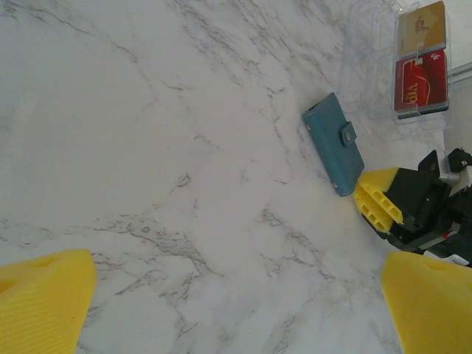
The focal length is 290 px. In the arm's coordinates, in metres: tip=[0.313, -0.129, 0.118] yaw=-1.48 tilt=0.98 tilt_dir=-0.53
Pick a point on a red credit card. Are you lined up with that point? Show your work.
Red credit card: at (422, 80)
Going straight down, the gripper lands at: (123, 253)
Error right in the image ≈ 0.323 m
Error up in the image ≈ 0.209 m
Image right, in the arm's axes = (cos(yaw), sin(yaw)) = (cos(-1.48), sin(-1.48)) = (0.091, -0.996)
Image up, in the arm's axes = (-sin(yaw), cos(yaw)) = (0.996, 0.091)
Move = error right × image right + error up × image up = 0.323 × (0.091, -0.996) + 0.209 × (0.996, 0.091) = (0.238, -0.303) m
New position = tip + move = (0.313, -0.129) + (0.238, -0.303) = (0.551, -0.432) m
Length of the move = √(0.238² + (-0.303)²) = 0.385 m
Lined up (within 0.02 m)? 0.385 ≥ 0.02, so no
